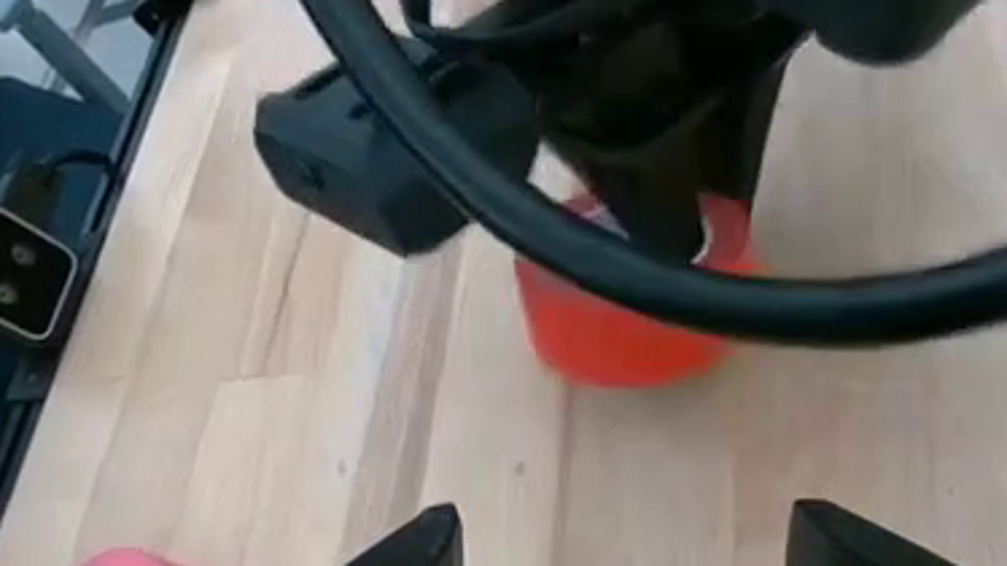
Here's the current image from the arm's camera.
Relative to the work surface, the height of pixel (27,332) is 1.8 centimetres.
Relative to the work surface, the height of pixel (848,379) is 0.0 centimetres.
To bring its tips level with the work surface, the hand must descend 11.1 centimetres.
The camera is 21.3 centimetres above the work surface.
